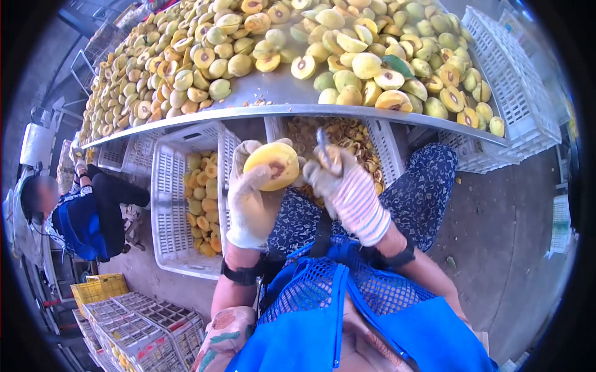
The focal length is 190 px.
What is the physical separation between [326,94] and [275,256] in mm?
336

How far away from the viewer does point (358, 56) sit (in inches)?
11.98

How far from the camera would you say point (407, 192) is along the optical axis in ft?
1.17

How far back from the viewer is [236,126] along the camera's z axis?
90.5 cm

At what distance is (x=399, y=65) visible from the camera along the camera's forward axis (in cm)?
30.5

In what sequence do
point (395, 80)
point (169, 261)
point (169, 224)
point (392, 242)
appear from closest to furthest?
point (392, 242)
point (395, 80)
point (169, 261)
point (169, 224)

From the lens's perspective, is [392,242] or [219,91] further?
[219,91]

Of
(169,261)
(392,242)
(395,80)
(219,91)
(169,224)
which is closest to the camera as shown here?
(392,242)

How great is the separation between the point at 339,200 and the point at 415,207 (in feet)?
0.78

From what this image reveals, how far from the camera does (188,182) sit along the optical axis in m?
0.76

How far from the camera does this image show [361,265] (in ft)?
0.78

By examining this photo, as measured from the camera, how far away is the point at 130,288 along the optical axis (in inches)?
34.55

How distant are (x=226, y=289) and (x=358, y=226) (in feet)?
0.74

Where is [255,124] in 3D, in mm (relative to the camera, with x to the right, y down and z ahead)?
(-177, -286, 867)

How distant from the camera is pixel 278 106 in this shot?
0.36 meters

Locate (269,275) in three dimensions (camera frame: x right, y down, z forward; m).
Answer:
(-0.039, 0.158, 0.304)

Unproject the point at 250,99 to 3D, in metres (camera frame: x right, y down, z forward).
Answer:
(-0.105, -0.214, 0.437)

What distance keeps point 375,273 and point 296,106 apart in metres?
0.32

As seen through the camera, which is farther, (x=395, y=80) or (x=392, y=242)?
(x=395, y=80)

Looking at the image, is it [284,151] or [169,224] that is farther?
[169,224]

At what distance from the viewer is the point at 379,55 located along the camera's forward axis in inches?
13.68

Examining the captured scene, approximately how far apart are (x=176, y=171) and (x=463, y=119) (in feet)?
3.44

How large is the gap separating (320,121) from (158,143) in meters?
0.69
